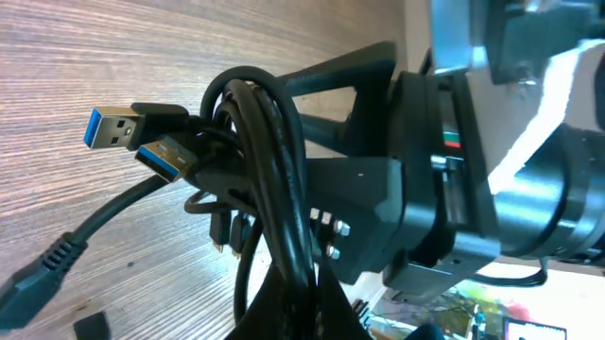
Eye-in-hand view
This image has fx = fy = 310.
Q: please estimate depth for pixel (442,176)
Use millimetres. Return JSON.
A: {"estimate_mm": 105}
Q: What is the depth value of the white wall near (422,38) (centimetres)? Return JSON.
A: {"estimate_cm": 80.6}
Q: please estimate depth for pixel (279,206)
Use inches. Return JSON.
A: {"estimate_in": 3.0}
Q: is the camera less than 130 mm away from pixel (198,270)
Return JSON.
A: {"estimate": false}
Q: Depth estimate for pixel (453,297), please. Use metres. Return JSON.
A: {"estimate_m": 2.200}
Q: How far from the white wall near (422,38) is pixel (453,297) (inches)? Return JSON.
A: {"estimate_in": 80.2}
